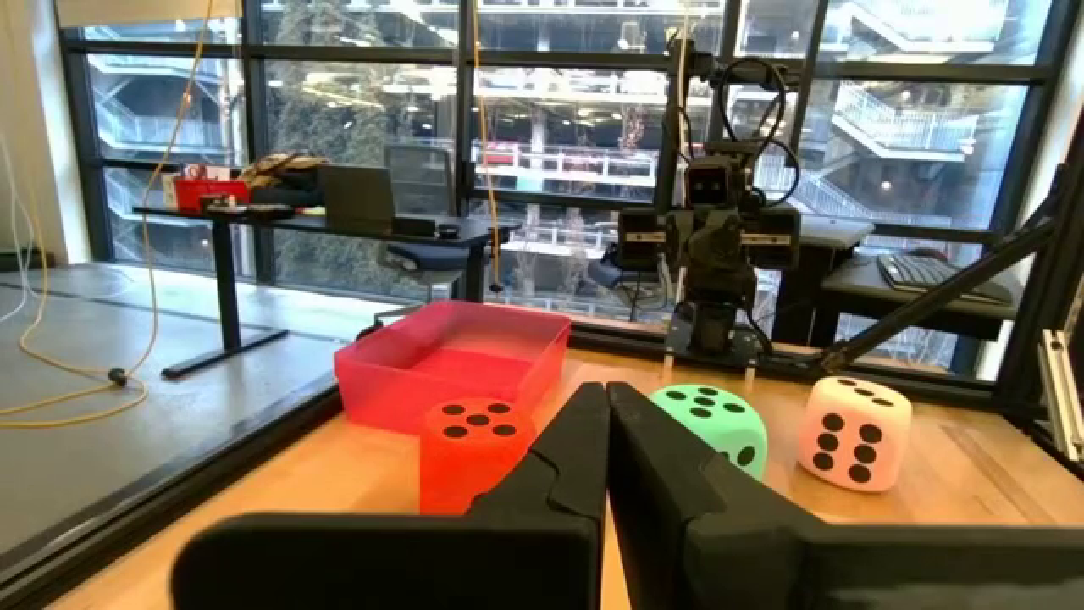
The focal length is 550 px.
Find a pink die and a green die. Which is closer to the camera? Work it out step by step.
Pink die: at (856, 426), depth ~ 46.1 cm
Green die: at (717, 415), depth ~ 40.1 cm
Depths: 40.1 < 46.1
Closer: green die
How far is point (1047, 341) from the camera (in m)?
0.583
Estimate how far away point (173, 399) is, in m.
2.041
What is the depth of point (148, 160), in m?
3.030
